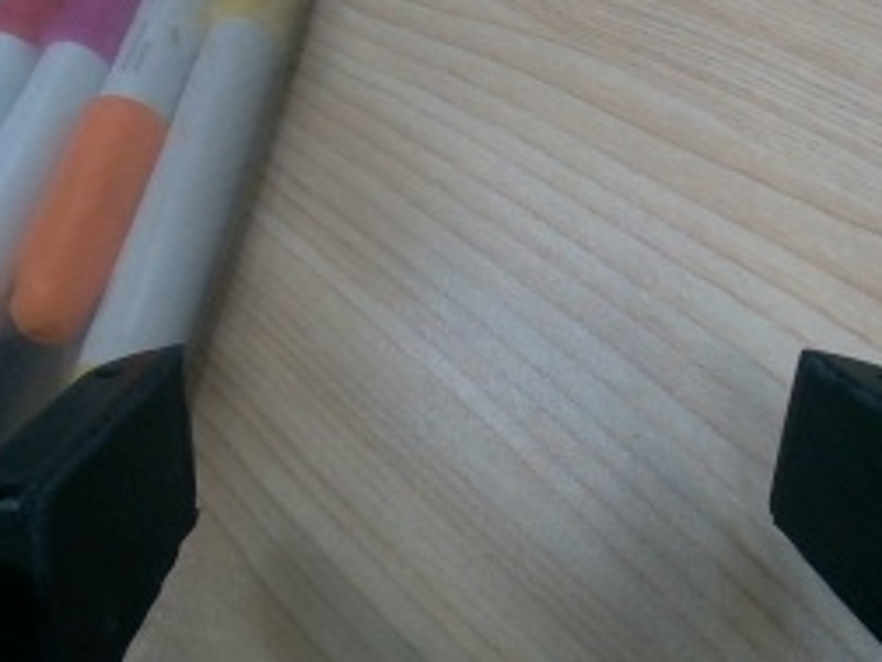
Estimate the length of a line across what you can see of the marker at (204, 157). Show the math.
True size ≈ 1.6 cm
Opposite edges: (169, 143), (250, 175)
Size in the image = √((250 − 169)² + (175 − 143)²) = 87 px
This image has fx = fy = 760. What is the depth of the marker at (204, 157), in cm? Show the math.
Depth = focal length × true size / size in the image = 760 × 1.6 / 87 = 14.0 cm
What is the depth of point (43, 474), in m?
0.064
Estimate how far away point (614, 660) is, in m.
0.103
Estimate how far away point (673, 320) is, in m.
0.129
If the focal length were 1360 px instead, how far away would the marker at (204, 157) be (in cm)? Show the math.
Depth = focal length × true size / size in the image = 1360 × 1.6 / 87 = 25.0 cm
